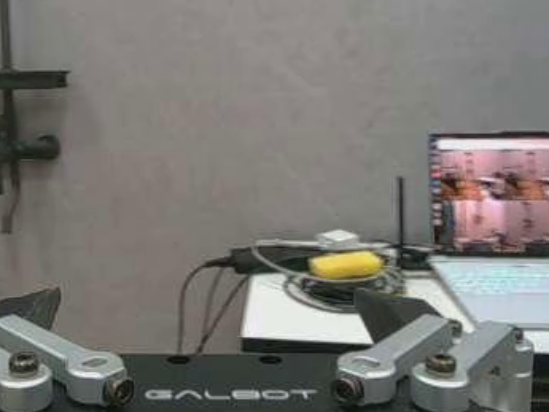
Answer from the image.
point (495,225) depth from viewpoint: 120 cm
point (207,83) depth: 136 cm
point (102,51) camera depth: 135 cm
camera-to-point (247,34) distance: 133 cm
